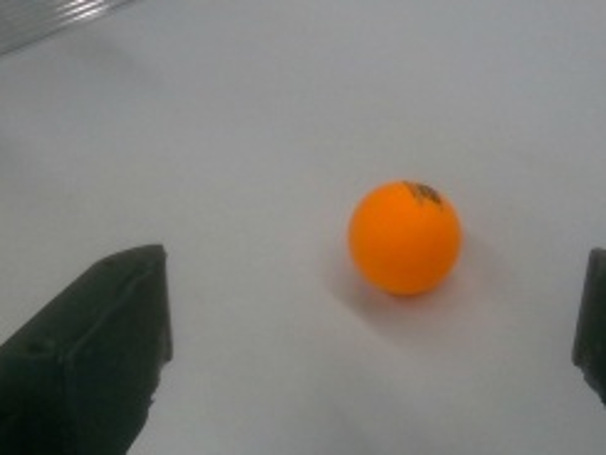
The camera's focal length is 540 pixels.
1. What's the 3D distance the orange ball at (404, 238) to the white tabletop at (565, 100) (mm)? Roughly is fine. Leave out the unit.
154
2. Could you check which is nearer to the camera, the orange ball at (404, 238) or the white tabletop at (565, 100)?
orange ball
3. Can you tell me which is farther away, the surface at (436, 144) or the surface at (466, 394)?
surface at (436, 144)
4. Is it the case that the surface at (575, 433) is closer to the camera than the surface at (97, 30)? (yes/no)
Yes.
